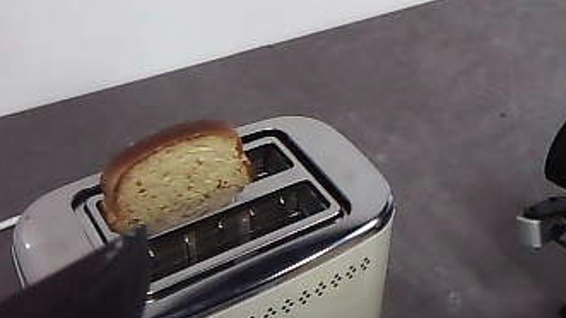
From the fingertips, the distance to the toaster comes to forty centimetres.
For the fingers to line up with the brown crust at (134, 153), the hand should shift seventeen centimetres left.
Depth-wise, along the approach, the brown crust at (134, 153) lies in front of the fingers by thirty-six centimetres.
